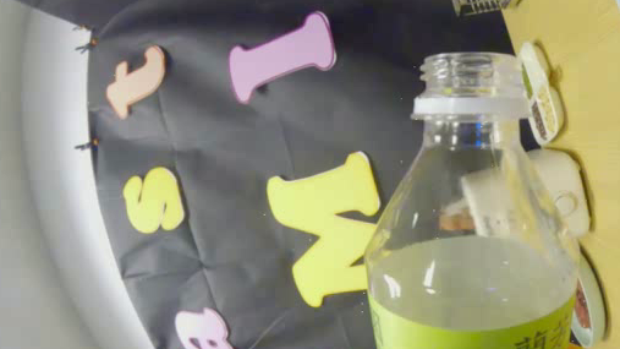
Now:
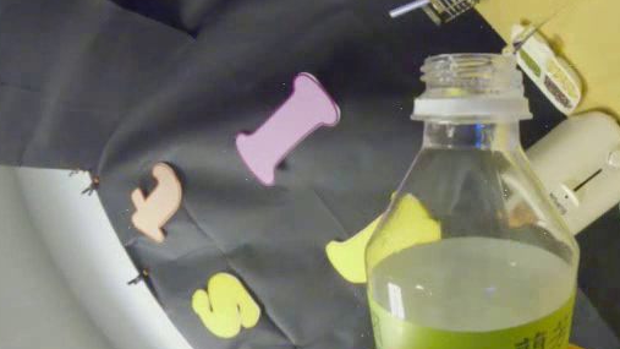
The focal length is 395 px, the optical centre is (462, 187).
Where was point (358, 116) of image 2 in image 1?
[350, 70]
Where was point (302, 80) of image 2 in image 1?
[315, 18]
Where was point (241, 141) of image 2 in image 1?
[236, 53]
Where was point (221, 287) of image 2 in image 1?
[158, 181]
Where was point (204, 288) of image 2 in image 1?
[142, 176]
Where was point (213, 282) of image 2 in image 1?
[152, 173]
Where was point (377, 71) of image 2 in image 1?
[386, 36]
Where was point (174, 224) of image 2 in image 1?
[142, 106]
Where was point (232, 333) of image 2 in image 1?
[149, 230]
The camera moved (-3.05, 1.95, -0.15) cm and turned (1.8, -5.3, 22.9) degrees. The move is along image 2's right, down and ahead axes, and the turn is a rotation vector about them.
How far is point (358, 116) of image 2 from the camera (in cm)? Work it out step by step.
In image 1: (350, 70)
Lens distortion: too large to triangulate
Depth by eye ≈ 77.4 cm
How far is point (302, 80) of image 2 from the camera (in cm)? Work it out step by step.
In image 1: (315, 18)
Lens distortion: too large to triangulate
Depth by eye ≈ 76.9 cm
